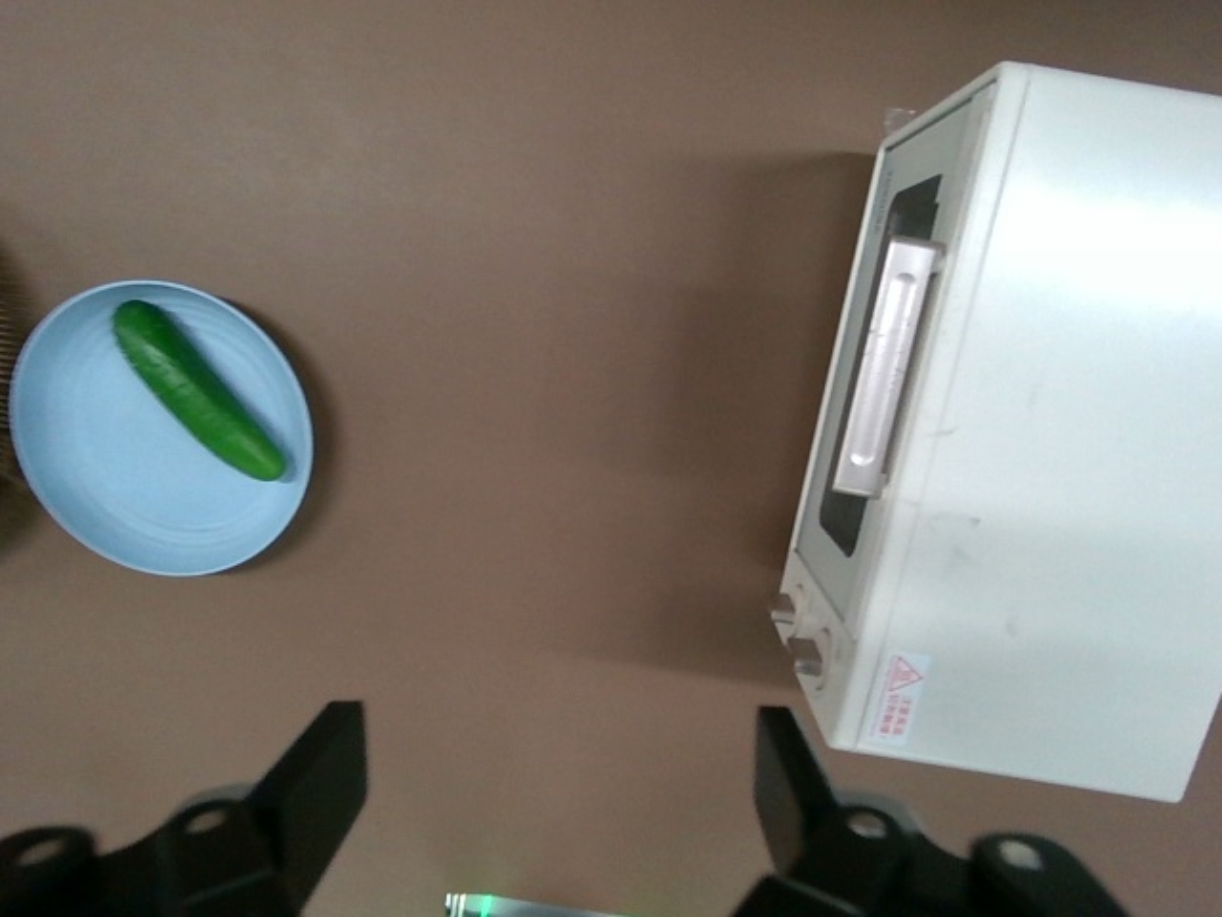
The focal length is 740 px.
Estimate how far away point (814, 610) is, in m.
0.476
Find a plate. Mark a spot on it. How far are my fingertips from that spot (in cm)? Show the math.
Where the fingertips would meet: at (573, 712), depth ≈ 15.5 cm
Plate: at (111, 467), depth ≈ 58.1 cm
Forward = object depth - fingertip depth = 58.1 - 15.5 = 42.6 cm
Right of the fingertips ≈ -39.5 cm
Down from the fingertips ≈ -4.7 cm
Total distance = √(forward² + right² + down²) = √(42.6² + (-39.5)² + (-4.7)²) = 58.3 cm
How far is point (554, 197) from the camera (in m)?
0.540
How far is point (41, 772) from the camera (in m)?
0.641
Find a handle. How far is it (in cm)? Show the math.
Pixel: (909, 262)
Edge pixels: (851, 494), (918, 239)
Size in the image = √((918 - 851)² + (494 - 239)²) = 264 px
True size ≈ 13.4 cm
Distance from the camera = focal length · true size / size in the image = 740 · 13.4 / 264 = 37.6 cm
